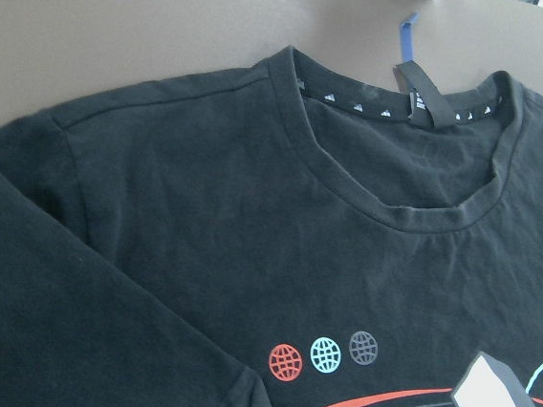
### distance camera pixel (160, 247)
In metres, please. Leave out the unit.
0.218

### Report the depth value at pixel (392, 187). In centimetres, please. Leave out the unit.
28.0

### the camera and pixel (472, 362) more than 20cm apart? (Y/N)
Y

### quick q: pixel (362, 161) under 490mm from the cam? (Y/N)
Y

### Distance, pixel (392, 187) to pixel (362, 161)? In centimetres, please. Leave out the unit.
2.5

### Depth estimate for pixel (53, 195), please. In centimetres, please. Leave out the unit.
20.7

